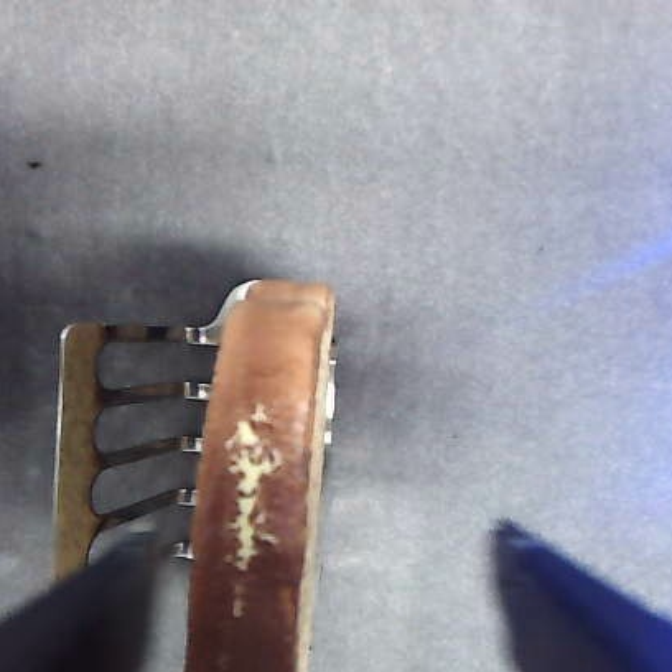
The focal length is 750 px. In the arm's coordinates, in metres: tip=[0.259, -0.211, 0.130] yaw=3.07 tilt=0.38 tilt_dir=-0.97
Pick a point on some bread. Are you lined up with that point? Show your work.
Bread: pixel (254, 526)
Where the gripper would land: (326, 547)
Error right in the picture ≈ -0.005 m
Error up in the picture ≈ 0.009 m
Picture right, in the arm's axes = (cos(yaw), sin(yaw)) = (cos(3.07), sin(3.07)) = (-0.997, 0.072)
Picture up, in the arm's axes = (-sin(yaw), cos(yaw)) = (-0.072, -0.997)
Move = error right * picture right + error up * picture up = -0.005 * (-0.997, 0.072) + 0.009 * (-0.072, -0.997) = (0.004, -0.009) m
Target = tip + move = (0.259, -0.211) + (0.004, -0.009) = (0.263, -0.220) m
Distance to move = sqrt(0.004^2 + (-0.009)^2) = 0.010 m
Lined up (within 0.02 m)? 0.010 < 0.02, so yes
